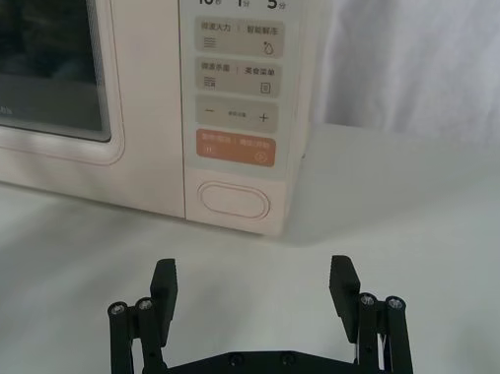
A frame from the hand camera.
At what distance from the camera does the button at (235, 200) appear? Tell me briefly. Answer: About 11.9 inches from the camera.
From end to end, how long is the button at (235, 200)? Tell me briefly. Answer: 2.2 inches end to end.
